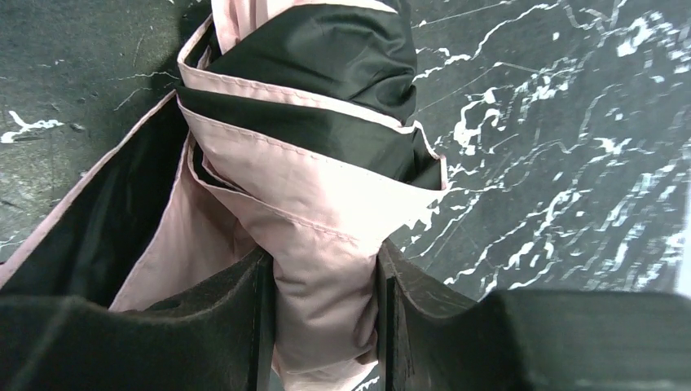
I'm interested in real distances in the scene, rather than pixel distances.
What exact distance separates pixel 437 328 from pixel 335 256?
0.203 feet

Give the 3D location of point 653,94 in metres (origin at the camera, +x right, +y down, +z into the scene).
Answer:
(0.291, -0.099, 0.330)

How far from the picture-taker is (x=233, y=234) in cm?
13.6

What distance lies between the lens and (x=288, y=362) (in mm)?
121

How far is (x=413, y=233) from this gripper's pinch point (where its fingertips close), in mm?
73

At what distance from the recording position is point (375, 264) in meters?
0.111

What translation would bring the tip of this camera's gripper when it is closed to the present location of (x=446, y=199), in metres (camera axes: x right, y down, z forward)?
(0.068, -0.017, 0.064)

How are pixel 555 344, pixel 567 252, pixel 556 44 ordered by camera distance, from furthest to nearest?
pixel 567 252 > pixel 556 44 > pixel 555 344

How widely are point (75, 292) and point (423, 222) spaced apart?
0.539 ft

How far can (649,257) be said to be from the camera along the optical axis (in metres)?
0.421

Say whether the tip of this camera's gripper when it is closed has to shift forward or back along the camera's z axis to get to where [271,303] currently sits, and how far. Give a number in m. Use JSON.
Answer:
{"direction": "back", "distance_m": 0.041}

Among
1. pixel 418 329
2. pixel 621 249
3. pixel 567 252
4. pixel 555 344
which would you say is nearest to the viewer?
pixel 555 344

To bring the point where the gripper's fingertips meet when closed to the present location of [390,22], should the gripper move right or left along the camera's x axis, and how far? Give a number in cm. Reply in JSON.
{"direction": "right", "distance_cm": 2.1}

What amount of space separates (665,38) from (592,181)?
0.150 metres

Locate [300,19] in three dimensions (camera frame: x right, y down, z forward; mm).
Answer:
(-12, -47, 92)

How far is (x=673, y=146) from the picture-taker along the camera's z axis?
1.265 ft

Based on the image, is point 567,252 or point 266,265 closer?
point 266,265

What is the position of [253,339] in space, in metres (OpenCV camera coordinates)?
(-0.023, 0.035, 0.087)

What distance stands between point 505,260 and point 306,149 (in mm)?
220

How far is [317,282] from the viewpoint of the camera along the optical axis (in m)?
0.108

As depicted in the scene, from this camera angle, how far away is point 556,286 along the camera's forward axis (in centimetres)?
31.4

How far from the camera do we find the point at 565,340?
0.102 feet

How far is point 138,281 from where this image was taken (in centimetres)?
12.2

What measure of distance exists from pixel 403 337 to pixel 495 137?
0.626ft

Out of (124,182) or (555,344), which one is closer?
(555,344)

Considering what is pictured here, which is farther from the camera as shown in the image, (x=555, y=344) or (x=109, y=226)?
(x=109, y=226)
